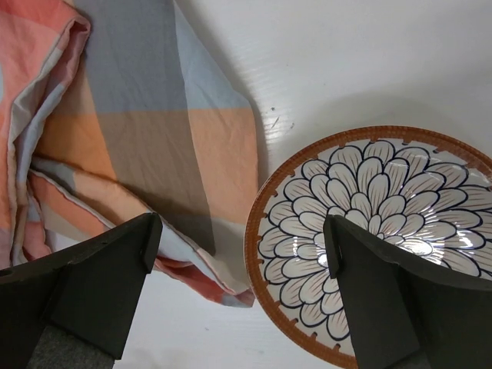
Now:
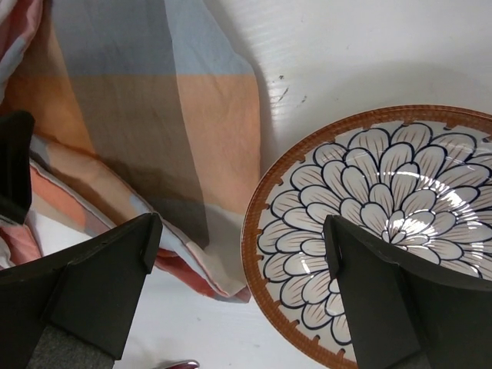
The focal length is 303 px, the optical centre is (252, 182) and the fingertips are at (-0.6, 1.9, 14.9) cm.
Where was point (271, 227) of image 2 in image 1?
[269, 234]
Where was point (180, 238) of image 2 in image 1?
[191, 246]
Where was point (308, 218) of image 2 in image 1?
[301, 226]
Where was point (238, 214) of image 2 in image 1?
[241, 224]
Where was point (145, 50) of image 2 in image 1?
[162, 91]
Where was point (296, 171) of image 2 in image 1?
[288, 183]
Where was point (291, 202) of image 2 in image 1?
[286, 212]
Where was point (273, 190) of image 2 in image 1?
[269, 201]
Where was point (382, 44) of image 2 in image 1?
[350, 81]
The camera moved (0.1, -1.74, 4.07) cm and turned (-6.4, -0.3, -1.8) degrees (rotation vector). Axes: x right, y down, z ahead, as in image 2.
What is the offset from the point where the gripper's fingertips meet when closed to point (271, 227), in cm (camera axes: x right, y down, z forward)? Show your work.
Same point in image 1: (269, 234)
Lens distortion: small
Without the rotation = (269, 234) rotated by (6.4, 0.3, 1.8) degrees = (269, 200)
Disparity in y = 200 - 227 = -27 px
Pixels from centre = 200 - 182 = 18 px
Depth = (focal length · move down - pixels from centre · move ahead) / disparity = (303 · (-1.74) - 18 · 4.07) / (-27) = (-527.22 - 73.26) / (-27) = -600.48 / (-27) = 22.2 cm
Right of the camera = (x - centre x) · depth / focal length = (271 - 252) · 22.2 / 303 = 1.4 cm
Down from the camera = (y - centre y) · depth / focal length = (227 - 182) · 22.2 / 303 = 3.3 cm
Offset = (right, down, depth) - fingertips = (1.4, 3.3, 22.2) - (-0.6, 1.9, 14.9) = (2.0, 1.4, 7.3) cm
Would the fingertips close on that exact spot? no
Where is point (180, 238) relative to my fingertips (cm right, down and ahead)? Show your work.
Same point in image 1: (191, 246)
Lens distortion: small
Without the rotation = (191, 246) rotated by (6.4, 0.3, 1.8) degrees = (192, 209)
Disparity in y = 209 - 238 = -29 px
Pixels from centre = 209 - 182 = 27 px
Depth = (focal length · move down - pixels from centre · move ahead) / disparity = (303 · (-1.74) - 27 · 4.07) / (-29) = (-527.22 - 109.89) / (-29) = -637.11 / (-29) = 22.0 cm
Right of the camera = (x - centre x) · depth / focal length = (180 - 252) · 22.0 / 303 = -5.2 cm
Down from the camera = (y - centre y) · depth / focal length = (238 - 182) · 22.0 / 303 = 4.1 cm
Offset = (right, down, depth) - fingertips = (-5.2, 4.1, 22.0) - (-0.6, 1.9, 14.9) = (-4.6, 2.2, 7.1) cm
Would the fingertips close on that exact spot? no
